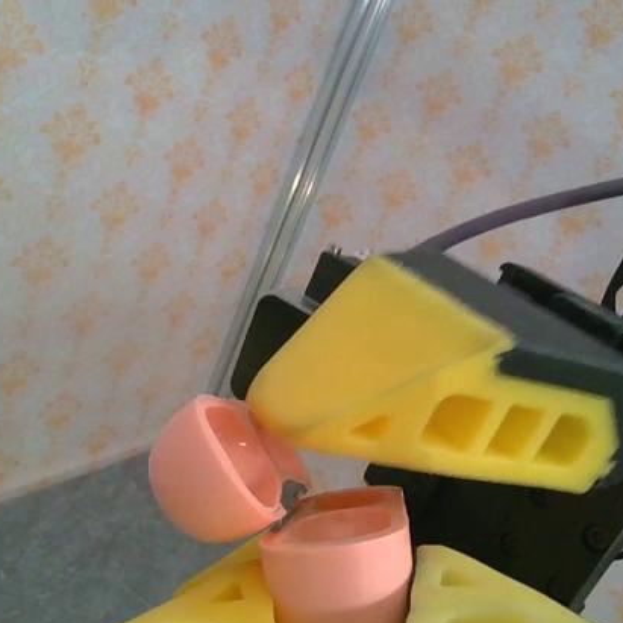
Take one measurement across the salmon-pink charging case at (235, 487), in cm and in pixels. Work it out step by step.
Actual span ≈ 2.1 cm
Edge pixels: (167, 426), (273, 521)
Span in pixels = √((273 - 167)² + (521 - 426)²) = 142 px
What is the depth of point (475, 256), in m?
0.729
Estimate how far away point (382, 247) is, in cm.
78.8
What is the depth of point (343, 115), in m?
0.783
